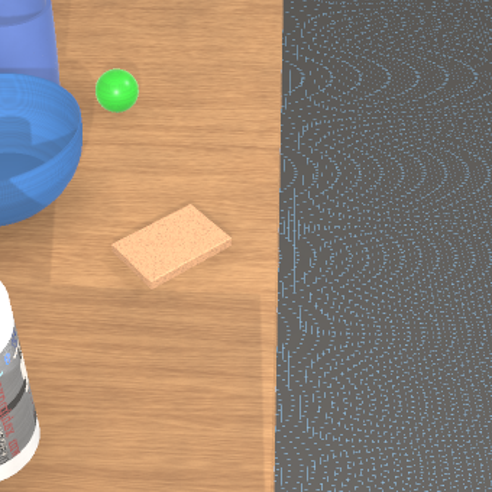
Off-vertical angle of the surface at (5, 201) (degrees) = 9
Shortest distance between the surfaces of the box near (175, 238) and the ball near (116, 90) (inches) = 5.7
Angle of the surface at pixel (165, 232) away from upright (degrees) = 90
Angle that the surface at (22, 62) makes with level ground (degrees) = 88
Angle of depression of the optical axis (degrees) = 43
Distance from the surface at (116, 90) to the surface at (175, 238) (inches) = 7.2
